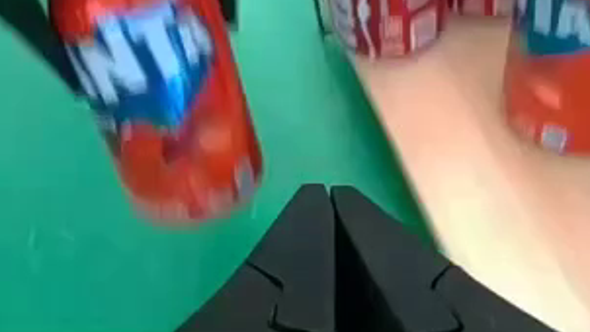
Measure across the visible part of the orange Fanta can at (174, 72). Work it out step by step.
True span ≈ 5.9 cm
Endpoints: (89, 100), (233, 54)
Span in pixels = √((233 - 89)² + (100 - 54)²) = 151 px
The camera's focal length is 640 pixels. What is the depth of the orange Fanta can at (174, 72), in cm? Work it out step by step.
Distance = focal length × true span / span in pixels = 640 × 5.9 / 151 = 25.0 cm
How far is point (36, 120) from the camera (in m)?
0.443
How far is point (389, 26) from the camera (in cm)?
33.0
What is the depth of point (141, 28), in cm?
22.6
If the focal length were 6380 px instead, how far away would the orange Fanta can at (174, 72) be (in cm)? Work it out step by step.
Distance = focal length × true span / span in pixels = 6380 × 5.9 / 151 = 249.3 cm
